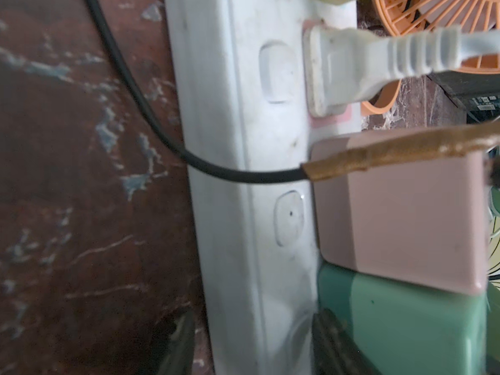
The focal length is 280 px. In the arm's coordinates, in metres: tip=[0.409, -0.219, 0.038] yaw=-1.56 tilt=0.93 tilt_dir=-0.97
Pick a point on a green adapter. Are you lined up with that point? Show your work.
Green adapter: pixel (417, 347)
Where the gripper would land, going straight down: (252, 321)
Offset right in the picture ≈ 0.025 m
Offset up in the picture ≈ -0.001 m
Picture right, in the arm's axes = (cos(yaw), sin(yaw)) = (cos(-1.56), sin(-1.56)) = (0.011, -1.000)
Picture up, in the arm's axes = (-sin(yaw), cos(yaw)) = (1.000, 0.011)
Move = offset right * picture right + offset up * picture up = 0.025 * (0.011, -1.000) + (-0.001) * (1.000, 0.011) = (-0.001, -0.025) m
Goal = tip + move = (0.409, -0.219) + (-0.001, -0.025) = (0.408, -0.244) m
Distance to move = sqrt((-0.001)^2 + (-0.025)^2) = 0.025 m
Lined up (within 0.02 m)? 0.025 >= 0.02, so no
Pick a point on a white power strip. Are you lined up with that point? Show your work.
White power strip: pixel (228, 112)
Where the gripper would land, going straight down: (252, 321)
Offset right in the picture ≈ -0.015 m
Offset up in the picture ≈ 0.064 m
Picture right, in the arm's axes = (cos(yaw), sin(yaw)) = (cos(-1.56), sin(-1.56)) = (0.011, -1.000)
Picture up, in the arm's axes = (-sin(yaw), cos(yaw)) = (1.000, 0.011)
Move = offset right * picture right + offset up * picture up = -0.015 * (0.011, -1.000) + 0.064 * (1.000, 0.011) = (0.064, 0.016) m
Goal = tip + move = (0.409, -0.219) + (0.064, 0.016) = (0.473, -0.203) m
Distance to move = sqrt(0.064^2 + 0.016^2) = 0.066 m
Lined up (within 0.02 m)? 0.066 >= 0.02, so no
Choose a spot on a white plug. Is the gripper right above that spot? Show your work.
White plug: pixel (342, 71)
Where the gripper would land, going straight down: (252, 321)
Offset right in the picture ≈ 0.017 m
Offset up in the picture ≈ 0.078 m
Picture right, in the arm's axes = (cos(yaw), sin(yaw)) = (cos(-1.56), sin(-1.56)) = (0.011, -1.000)
Picture up, in the arm's axes = (-sin(yaw), cos(yaw)) = (1.000, 0.011)
Move = offset right * picture right + offset up * picture up = 0.017 * (0.011, -1.000) + 0.078 * (1.000, 0.011) = (0.078, -0.016) m
Goal = tip + move = (0.409, -0.219) + (0.078, -0.016) = (0.487, -0.235) m
Distance to move = sqrt(0.078^2 + (-0.016)^2) = 0.080 m
Lined up (within 0.02 m)? 0.080 >= 0.02, so no
